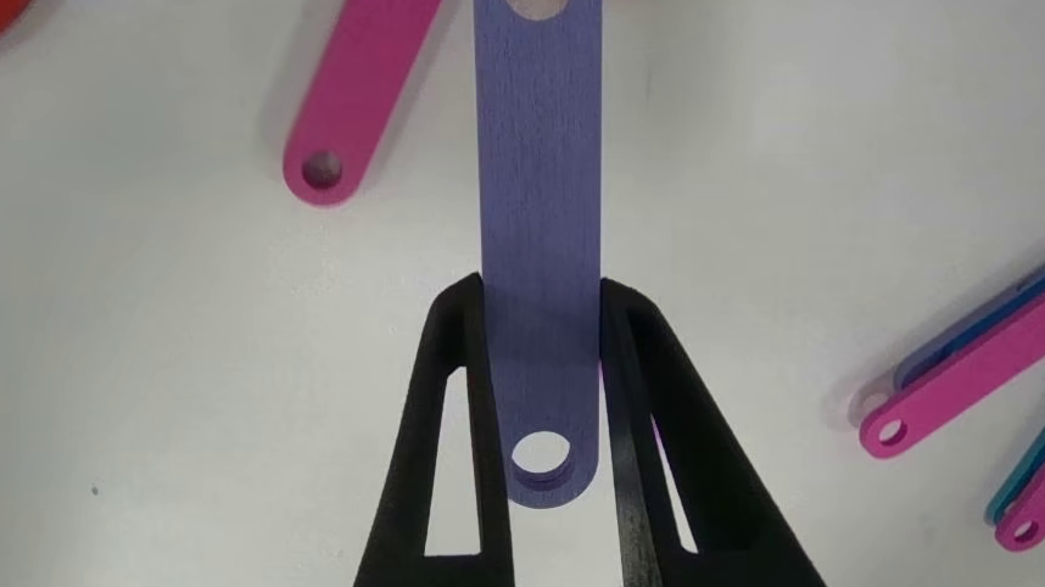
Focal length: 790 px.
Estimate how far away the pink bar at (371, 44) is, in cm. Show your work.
Physical size ≈ 1.8 cm
Edges: (333, 27), (414, 63)
Apparent size = √((414 − 333)² + (63 − 27)²) = 89 px
Depth = focal length × physical size ÷ apparent size = 790 × 1.8 ÷ 89 = 16.0 cm
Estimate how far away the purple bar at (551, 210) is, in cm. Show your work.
Physical size ≈ 1.8 cm
Edges: (480, 210), (601, 210)
Apparent size = 601 − 480 = 121 px
Depth = focal length × physical size ÷ apparent size = 790 × 1.8 ÷ 121 = 11.8 cm
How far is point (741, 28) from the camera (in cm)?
18.8
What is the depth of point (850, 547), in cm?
27.7
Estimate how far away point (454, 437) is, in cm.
22.2
